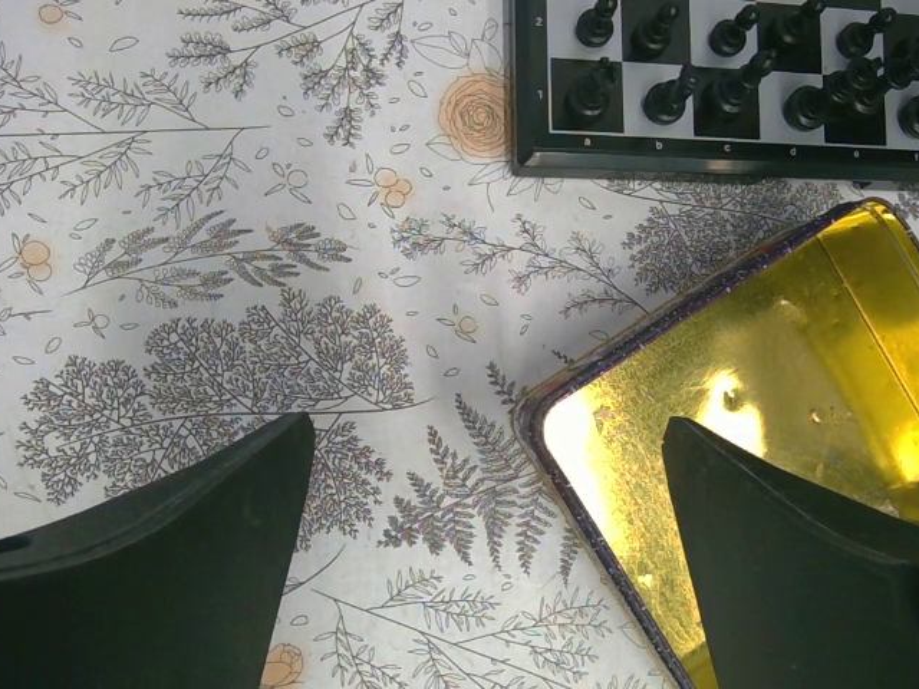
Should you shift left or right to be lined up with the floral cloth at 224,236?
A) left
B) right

A) left

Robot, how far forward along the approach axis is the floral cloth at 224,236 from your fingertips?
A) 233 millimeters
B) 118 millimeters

B) 118 millimeters

